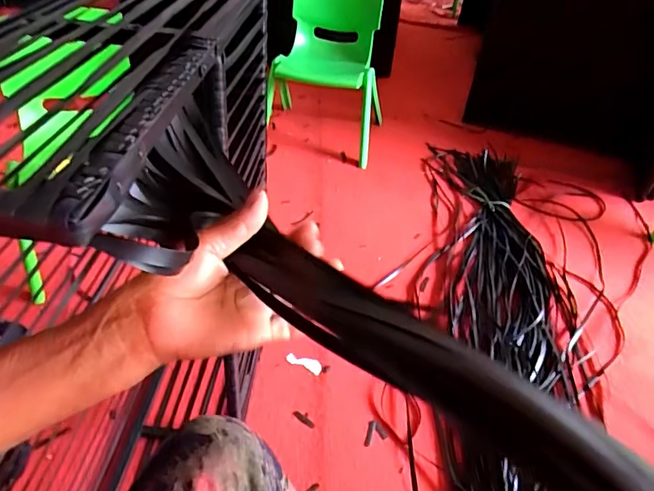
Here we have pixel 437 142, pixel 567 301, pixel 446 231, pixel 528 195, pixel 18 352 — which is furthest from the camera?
pixel 437 142

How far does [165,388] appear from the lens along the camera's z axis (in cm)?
88.4

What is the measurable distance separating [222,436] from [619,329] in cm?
100.8

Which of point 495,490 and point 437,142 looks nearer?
point 495,490

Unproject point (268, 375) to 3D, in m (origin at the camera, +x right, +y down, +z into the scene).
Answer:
(-0.114, 0.249, 0.957)

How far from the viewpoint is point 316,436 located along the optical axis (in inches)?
34.34

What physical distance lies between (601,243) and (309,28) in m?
1.124

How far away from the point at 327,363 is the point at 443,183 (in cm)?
78.3

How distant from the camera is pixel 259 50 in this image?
59.6 cm

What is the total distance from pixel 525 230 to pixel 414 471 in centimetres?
75.5

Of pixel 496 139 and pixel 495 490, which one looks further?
pixel 496 139

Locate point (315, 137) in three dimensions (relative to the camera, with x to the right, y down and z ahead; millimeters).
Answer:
(-44, -380, 1700)

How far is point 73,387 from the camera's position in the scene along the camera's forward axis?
0.862ft

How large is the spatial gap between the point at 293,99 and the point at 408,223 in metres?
0.785

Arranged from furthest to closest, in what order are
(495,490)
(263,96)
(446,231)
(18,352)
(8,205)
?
(446,231) → (495,490) → (263,96) → (18,352) → (8,205)

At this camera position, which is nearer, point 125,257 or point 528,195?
point 125,257

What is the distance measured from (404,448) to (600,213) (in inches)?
40.04

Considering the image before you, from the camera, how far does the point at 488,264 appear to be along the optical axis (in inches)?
47.73

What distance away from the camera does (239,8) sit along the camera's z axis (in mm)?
458

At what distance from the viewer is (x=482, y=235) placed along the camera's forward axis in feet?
4.291

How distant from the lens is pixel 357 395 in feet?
3.011

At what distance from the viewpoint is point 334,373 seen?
959mm

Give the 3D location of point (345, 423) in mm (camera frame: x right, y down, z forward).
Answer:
(32, 312, 887)
